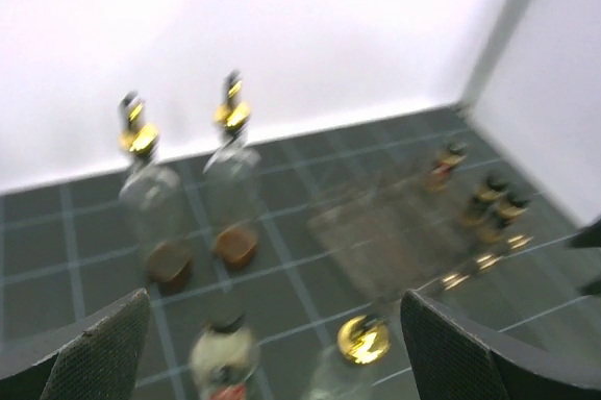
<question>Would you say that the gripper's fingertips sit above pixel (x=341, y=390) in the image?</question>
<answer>yes</answer>
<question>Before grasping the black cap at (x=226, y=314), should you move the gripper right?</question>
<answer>no</answer>
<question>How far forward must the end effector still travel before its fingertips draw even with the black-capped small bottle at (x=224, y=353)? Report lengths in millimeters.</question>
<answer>77 mm</answer>
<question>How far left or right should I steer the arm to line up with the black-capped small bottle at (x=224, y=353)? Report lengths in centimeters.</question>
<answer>left 4.8 cm</answer>
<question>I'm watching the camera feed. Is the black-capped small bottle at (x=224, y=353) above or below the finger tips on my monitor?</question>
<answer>below</answer>
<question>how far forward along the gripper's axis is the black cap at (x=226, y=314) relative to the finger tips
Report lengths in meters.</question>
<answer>0.083 m</answer>
